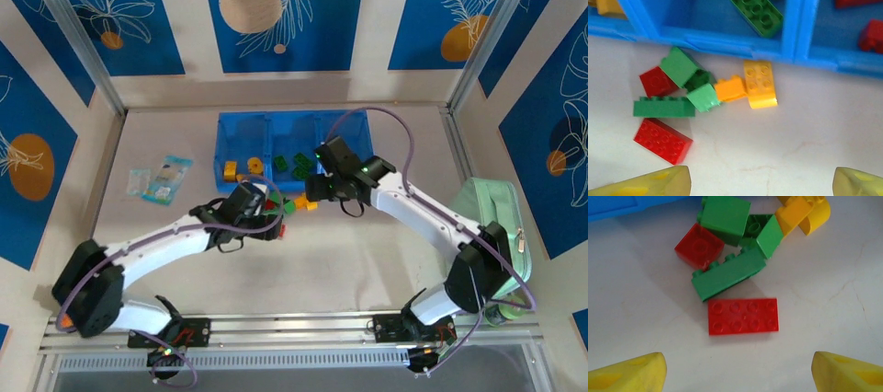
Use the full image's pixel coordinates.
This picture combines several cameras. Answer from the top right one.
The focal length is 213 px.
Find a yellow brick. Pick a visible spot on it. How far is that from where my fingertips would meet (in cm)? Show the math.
Where the fingertips would meet: at (762, 176), depth ≈ 9.4 cm
Yellow brick: at (759, 84), depth ≈ 23.9 cm
Ahead = object depth - fingertip depth = 23.9 - 9.4 = 14.5 cm
Right of the fingertips ≈ -0.1 cm
Down from the fingertips ≈ -5.2 cm
Distance = √(ahead² + right² + down²) = √(14.5² + (-0.1)² + (-5.2)²) = 15.4 cm
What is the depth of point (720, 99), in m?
0.232
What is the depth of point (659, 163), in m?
0.270
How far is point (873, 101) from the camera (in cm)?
24.0
